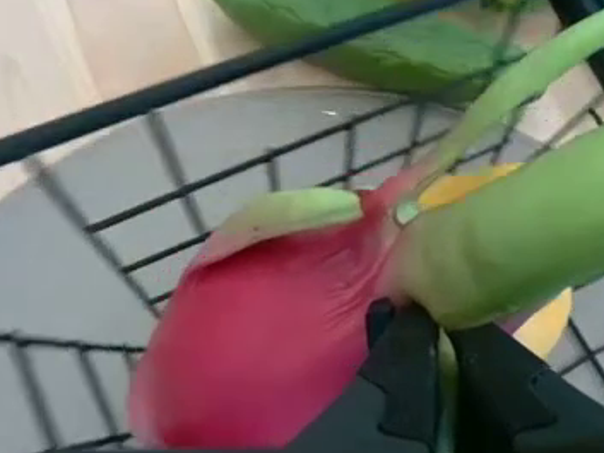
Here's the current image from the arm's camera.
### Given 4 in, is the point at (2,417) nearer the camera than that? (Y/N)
N.

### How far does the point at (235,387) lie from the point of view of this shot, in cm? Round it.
12 cm.

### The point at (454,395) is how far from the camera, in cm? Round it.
9 cm.

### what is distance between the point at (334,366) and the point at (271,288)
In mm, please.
22 mm.

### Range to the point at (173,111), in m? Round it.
0.25 m.

